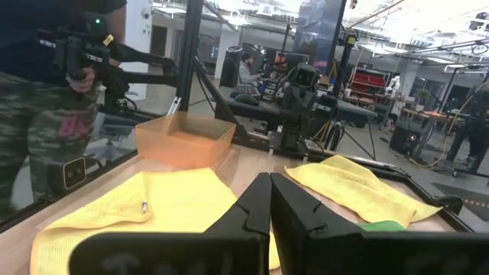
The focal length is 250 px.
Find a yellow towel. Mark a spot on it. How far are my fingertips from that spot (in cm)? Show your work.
Where the fingertips would meet: pixel (269, 181), depth ≈ 10.9 cm
Yellow towel: pixel (189, 198), depth ≈ 43.9 cm
Ahead = object depth − fingertip depth = 43.9 − 10.9 = 33.0 cm
Right of the fingertips ≈ -11.0 cm
Down from the fingertips ≈ 8.7 cm
Distance = √(ahead² + right² + down²) = √(33.0² + (-11.0)² + 8.7²) = 35.9 cm
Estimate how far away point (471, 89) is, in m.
3.97
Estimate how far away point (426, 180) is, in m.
3.43
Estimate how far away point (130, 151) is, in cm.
57.9
